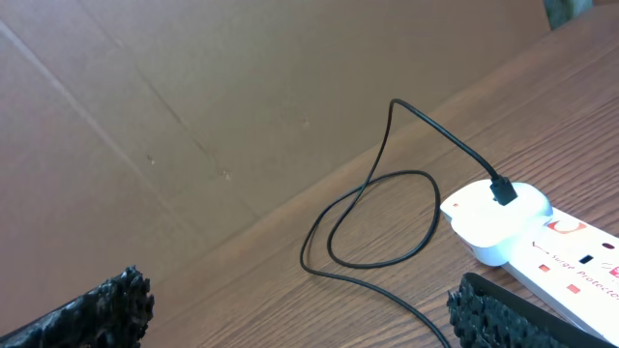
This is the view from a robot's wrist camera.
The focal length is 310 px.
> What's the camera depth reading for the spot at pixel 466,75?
Roughly 59 cm from the viewpoint.
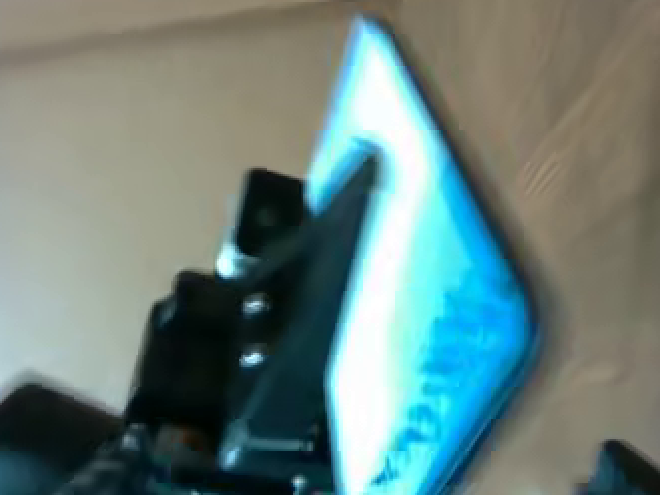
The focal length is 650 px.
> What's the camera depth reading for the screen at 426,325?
Roughly 12 cm from the viewpoint.
